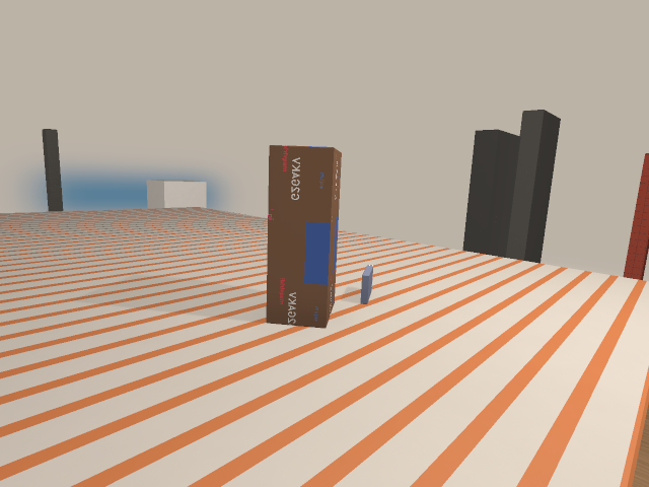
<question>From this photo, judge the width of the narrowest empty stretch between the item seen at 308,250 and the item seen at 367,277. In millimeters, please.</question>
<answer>Approx. 34 millimeters.</answer>
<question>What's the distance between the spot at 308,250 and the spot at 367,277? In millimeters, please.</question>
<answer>Approx. 123 millimeters.</answer>
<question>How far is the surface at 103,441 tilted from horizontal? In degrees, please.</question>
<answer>Approx. 0°.</answer>
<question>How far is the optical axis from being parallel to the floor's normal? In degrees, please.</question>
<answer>Approx. 80°.</answer>
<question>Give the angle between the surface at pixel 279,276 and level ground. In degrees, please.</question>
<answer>Approx. 90°.</answer>
